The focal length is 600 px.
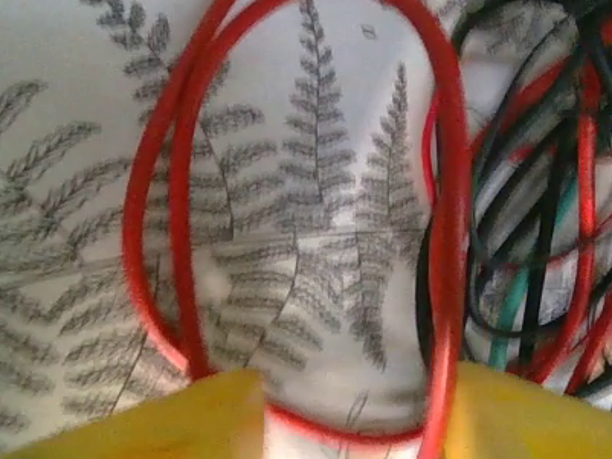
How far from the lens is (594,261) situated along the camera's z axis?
5.57 inches

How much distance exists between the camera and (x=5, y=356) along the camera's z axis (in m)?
0.09

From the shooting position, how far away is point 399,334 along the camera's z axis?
0.12 m

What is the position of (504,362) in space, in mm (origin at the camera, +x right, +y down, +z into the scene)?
(45, 30, 134)

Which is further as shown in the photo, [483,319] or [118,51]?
[483,319]

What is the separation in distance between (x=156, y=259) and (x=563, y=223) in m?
0.10

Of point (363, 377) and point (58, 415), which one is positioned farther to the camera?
point (363, 377)

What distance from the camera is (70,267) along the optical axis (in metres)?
0.10

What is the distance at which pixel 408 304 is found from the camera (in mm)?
125

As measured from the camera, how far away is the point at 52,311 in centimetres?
9.4

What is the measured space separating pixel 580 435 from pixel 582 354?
0.07 meters

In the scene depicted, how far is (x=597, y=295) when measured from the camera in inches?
5.51

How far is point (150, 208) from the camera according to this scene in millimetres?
99

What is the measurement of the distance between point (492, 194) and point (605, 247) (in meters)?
0.04

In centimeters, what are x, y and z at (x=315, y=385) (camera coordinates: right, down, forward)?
(0.2, 2.9, 11.6)

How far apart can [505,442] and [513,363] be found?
7.0 centimetres

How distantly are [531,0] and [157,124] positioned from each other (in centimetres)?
9.3

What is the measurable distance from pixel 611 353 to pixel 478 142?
2.55 inches

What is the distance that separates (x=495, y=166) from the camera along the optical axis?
12.8 centimetres

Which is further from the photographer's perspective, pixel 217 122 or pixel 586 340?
pixel 586 340

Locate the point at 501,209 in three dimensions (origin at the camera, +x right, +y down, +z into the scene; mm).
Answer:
(44, -4, 131)
